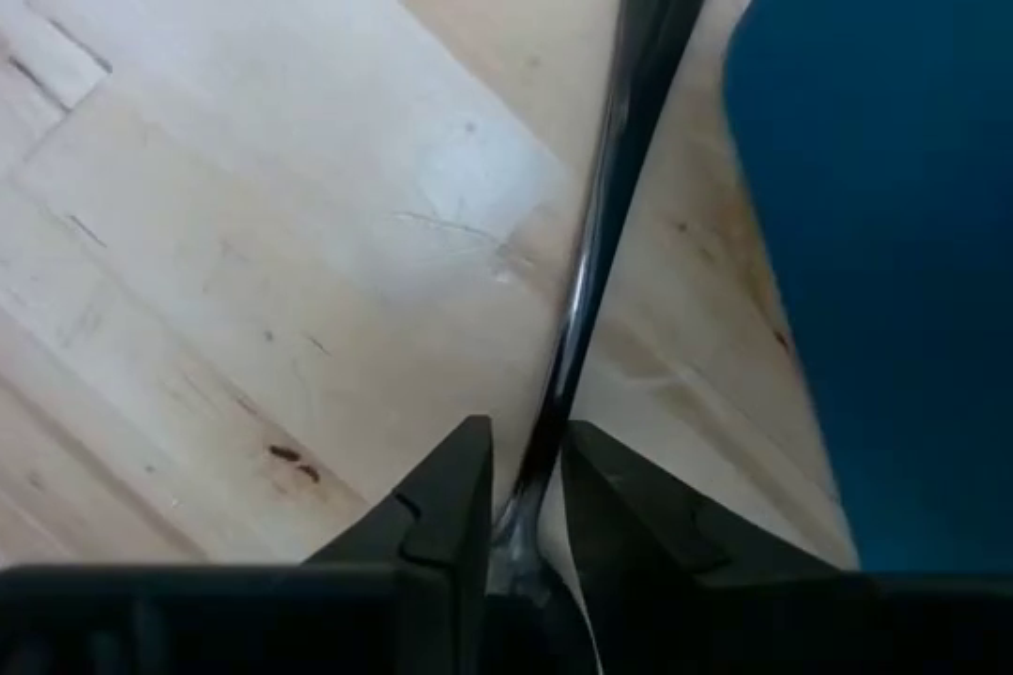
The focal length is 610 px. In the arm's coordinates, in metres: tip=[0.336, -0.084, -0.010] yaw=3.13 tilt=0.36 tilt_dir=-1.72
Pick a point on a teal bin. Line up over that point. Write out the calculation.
Teal bin: pixel (923, 244)
Spot straight below the gripper: (527, 440)
Offset right in the image ≈ 0.076 m
Offset up in the image ≈ 0.038 m
Image right, in the arm's axes = (cos(yaw), sin(yaw)) = (cos(3.13), sin(3.13)) = (-1.000, 0.012)
Image up, in the arm's axes = (-sin(yaw), cos(yaw)) = (-0.012, -1.000)
Move = offset right * image right + offset up * image up = 0.076 * (-1.000, 0.012) + 0.038 * (-0.012, -1.000) = (-0.076, -0.037) m
Goal = tip + move = (0.336, -0.084) + (-0.076, -0.037) = (0.260, -0.121) m
Distance to move = sqrt((-0.076)^2 + (-0.037)^2) = 0.085 m
Lined up to begin with (within 0.02 m)? 0.085 >= 0.02, so no
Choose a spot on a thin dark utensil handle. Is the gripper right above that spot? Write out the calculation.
Thin dark utensil handle: pixel (595, 244)
Spot straight below the gripper: (527, 440)
Offset right in the image ≈ 0.012 m
Offset up in the image ≈ 0.037 m
Image right, in the arm's axes = (cos(yaw), sin(yaw)) = (cos(3.13), sin(3.13)) = (-1.000, 0.012)
Image up, in the arm's axes = (-sin(yaw), cos(yaw)) = (-0.012, -1.000)
Move = offset right * image right + offset up * image up = 0.012 * (-1.000, 0.012) + 0.037 * (-0.012, -1.000) = (-0.012, -0.037) m
Goal = tip + move = (0.336, -0.084) + (-0.012, -0.037) = (0.324, -0.121) m
Distance to move = sqrt((-0.012)^2 + (-0.037)^2) = 0.039 m
Lined up (within 0.02 m)? 0.039 >= 0.02, so no
